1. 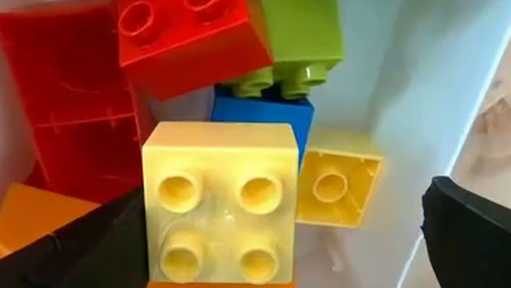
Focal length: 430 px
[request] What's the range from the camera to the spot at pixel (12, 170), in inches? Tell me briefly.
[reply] Close to 5.1 inches.
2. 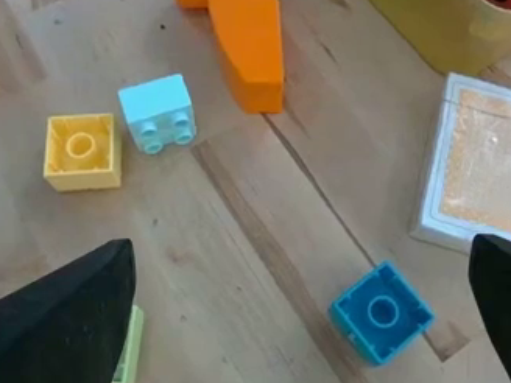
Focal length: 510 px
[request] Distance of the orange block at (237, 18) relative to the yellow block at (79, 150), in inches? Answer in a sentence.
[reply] It comes to 4.1 inches.
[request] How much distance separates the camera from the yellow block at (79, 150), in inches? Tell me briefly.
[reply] Somewhere near 9.7 inches.
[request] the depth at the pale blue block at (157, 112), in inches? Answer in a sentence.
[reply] The camera is 9.4 inches from the pale blue block at (157, 112).
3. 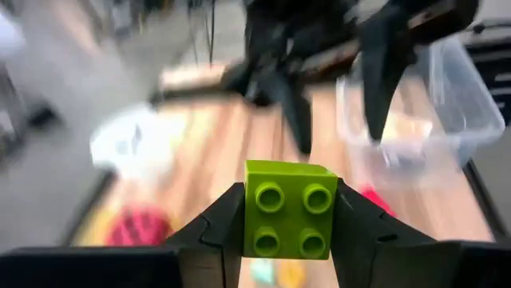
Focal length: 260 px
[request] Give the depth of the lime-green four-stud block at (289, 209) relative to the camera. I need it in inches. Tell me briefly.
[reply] Looks like 3.5 inches.
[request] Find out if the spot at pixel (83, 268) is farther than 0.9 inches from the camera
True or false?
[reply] true
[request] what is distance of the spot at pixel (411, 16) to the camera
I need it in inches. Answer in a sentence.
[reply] It's roughly 6.8 inches from the lens.
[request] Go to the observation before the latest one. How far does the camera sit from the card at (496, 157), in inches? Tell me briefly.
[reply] 9.7 inches from the camera.
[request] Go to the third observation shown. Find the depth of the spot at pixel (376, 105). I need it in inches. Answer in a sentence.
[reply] It's 6.4 inches away.
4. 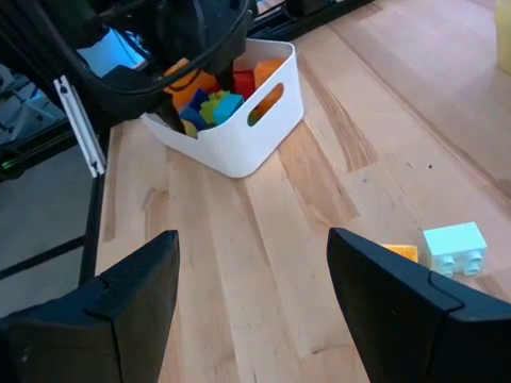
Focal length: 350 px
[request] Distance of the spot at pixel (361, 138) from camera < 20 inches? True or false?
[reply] true
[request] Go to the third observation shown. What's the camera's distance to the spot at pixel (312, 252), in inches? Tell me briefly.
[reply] About 3.6 inches from the camera.
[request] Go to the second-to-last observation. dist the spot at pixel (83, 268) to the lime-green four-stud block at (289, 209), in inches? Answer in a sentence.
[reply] The distance is about 2.5 inches.
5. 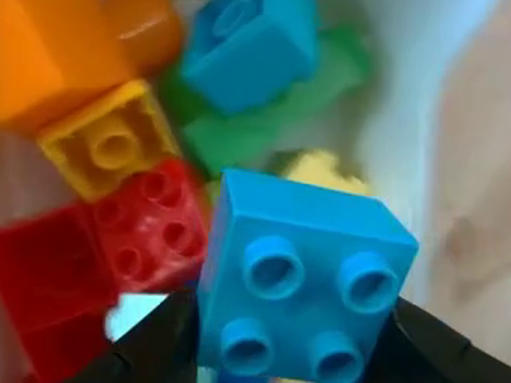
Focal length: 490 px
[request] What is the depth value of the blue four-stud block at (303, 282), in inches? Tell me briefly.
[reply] Roughly 3.3 inches.
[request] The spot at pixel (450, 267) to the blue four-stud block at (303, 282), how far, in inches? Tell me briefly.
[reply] roughly 6.1 inches
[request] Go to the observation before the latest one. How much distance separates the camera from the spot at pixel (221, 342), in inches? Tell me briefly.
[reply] About 10.8 inches from the camera.
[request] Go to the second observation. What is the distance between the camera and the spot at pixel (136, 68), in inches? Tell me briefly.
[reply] 11.2 inches, roughly.
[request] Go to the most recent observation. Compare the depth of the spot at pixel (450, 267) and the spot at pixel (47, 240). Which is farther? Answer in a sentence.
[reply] That's the spot at pixel (450, 267).
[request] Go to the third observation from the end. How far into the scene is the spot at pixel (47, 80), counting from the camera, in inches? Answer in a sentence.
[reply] It's 130.2 inches away.
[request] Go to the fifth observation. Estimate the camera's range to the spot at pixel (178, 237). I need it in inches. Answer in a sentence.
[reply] I'd say 5.4 inches.
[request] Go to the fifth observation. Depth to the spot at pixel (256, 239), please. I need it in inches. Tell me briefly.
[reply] Roughly 3.2 inches from the viewpoint.
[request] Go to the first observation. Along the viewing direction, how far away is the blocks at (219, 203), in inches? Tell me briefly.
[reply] 3.5 inches.
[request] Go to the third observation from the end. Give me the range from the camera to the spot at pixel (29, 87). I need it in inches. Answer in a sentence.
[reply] That's 128.7 inches.
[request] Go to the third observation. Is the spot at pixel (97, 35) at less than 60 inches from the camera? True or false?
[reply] false
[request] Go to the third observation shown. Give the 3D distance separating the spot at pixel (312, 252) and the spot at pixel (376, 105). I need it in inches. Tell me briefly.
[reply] About 4.4 inches apart.
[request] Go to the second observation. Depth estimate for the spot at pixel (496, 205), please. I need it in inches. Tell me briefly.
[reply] Close to 9.4 inches.
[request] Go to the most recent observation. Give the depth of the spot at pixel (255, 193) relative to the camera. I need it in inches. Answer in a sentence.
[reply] The depth is 3.5 inches.
